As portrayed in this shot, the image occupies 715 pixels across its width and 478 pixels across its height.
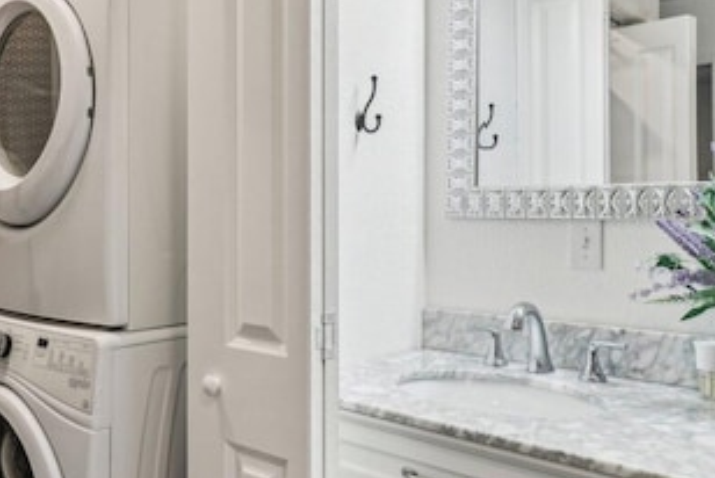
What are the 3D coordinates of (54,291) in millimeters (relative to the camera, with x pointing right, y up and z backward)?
(-671, -117, -1521)

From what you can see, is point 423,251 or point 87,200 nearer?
point 87,200

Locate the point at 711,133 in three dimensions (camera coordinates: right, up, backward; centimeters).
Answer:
(79, 25, -186)

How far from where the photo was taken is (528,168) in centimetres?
210

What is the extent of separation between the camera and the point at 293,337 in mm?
1222

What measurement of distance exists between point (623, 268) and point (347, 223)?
0.69m

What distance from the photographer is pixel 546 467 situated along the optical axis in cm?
137

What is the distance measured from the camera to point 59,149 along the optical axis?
145 cm

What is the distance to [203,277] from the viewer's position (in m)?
1.38

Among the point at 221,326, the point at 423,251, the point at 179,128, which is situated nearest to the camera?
the point at 221,326

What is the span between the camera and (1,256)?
165cm

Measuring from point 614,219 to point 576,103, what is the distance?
317mm

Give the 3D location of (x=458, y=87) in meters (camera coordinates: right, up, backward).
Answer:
(0.28, 0.44, -2.19)

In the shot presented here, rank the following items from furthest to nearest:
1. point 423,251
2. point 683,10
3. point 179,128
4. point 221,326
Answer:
1. point 423,251
2. point 683,10
3. point 179,128
4. point 221,326

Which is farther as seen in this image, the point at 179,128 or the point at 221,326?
the point at 179,128

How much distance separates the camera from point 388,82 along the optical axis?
6.96 feet

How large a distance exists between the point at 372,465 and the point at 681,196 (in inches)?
38.0

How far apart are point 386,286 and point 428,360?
230 millimetres

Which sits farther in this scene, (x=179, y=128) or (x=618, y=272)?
(x=618, y=272)

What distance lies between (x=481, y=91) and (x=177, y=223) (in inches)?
40.4

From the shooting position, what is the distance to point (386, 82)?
211 cm

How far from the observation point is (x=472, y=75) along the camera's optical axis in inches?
85.7

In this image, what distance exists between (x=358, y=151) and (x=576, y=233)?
23.6 inches
